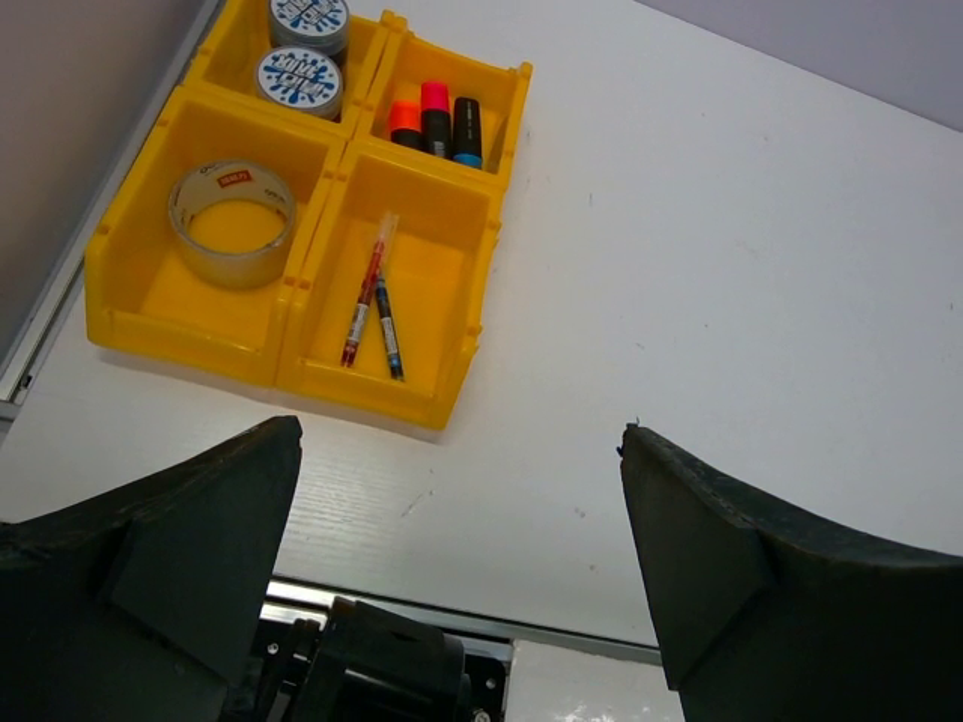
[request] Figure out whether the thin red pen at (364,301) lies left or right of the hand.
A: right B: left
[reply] B: left
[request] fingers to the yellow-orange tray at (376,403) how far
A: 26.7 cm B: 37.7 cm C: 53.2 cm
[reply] A: 26.7 cm
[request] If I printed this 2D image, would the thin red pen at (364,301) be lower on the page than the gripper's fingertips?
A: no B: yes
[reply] A: no
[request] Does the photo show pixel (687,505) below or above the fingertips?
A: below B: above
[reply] A: below
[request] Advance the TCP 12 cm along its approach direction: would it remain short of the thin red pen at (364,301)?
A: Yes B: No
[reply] A: Yes
